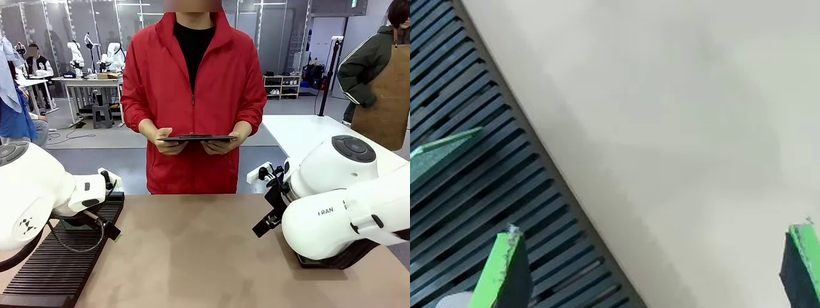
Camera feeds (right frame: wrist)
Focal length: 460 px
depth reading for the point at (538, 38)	0.266 m
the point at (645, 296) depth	0.248 m
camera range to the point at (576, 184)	0.258 m
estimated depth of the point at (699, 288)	0.242 m
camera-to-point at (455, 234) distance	0.248 m
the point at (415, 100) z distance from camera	0.256 m
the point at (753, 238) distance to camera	0.238 m
